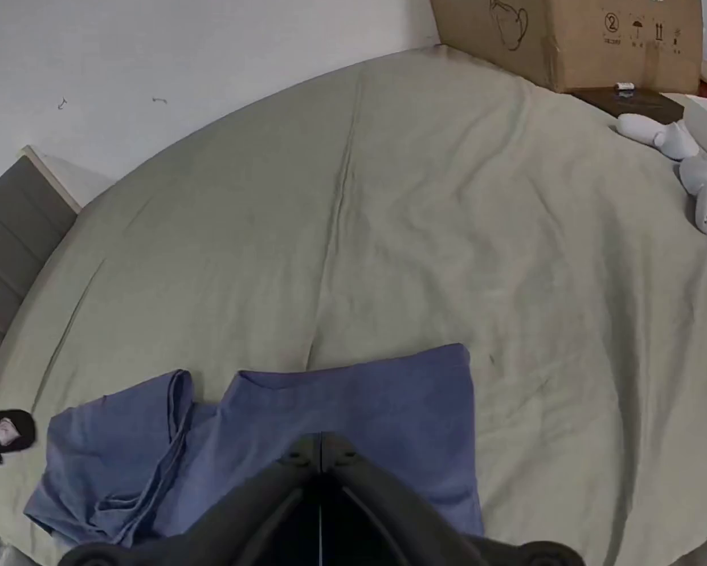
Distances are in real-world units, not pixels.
### How far off is the spot at pixel 280,325 from the spot at pixel 60,346? A rough figure will do.
Approximately 429 mm.

### Is the spot at pixel 433,175 out past 900 mm from the camera? Reply YES or NO.
NO.

### Tell me the distance from the viewpoint to the spot at pixel 269,35. A rough figure will do.
Approximately 776 mm.

### What's the extra depth of the spot at pixel 60,346 beyond the spot at pixel 588,281? A rough figure will do.
Approximately 157 mm.

### I want the one farther from the camera, the spot at pixel 563,288 or the spot at pixel 461,210.
The spot at pixel 461,210.

